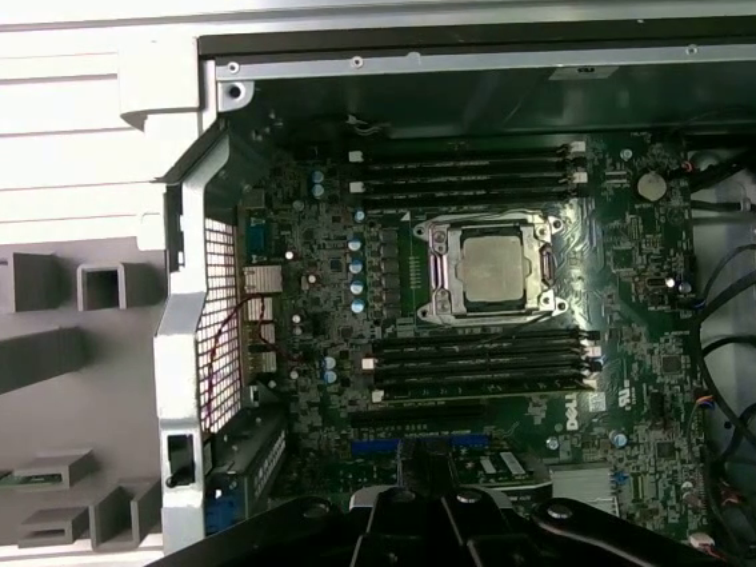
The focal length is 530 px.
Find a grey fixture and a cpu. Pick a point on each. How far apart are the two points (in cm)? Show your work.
Grey fixture: at (47, 354), depth ~ 33.7 cm
Cpu: at (491, 263), depth ~ 35.4 cm
Offset across the image ~ 29.4 cm
Depth offset = 35.4 - 33.7 = 1.7 cm
Distance = sqrt(offset across the image**2 + depth offset**2) = sqrt(29.4**2 + 1.7**2) = 29.4 cm
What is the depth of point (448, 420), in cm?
35.7
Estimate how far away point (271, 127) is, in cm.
30.1
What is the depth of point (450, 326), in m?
0.359
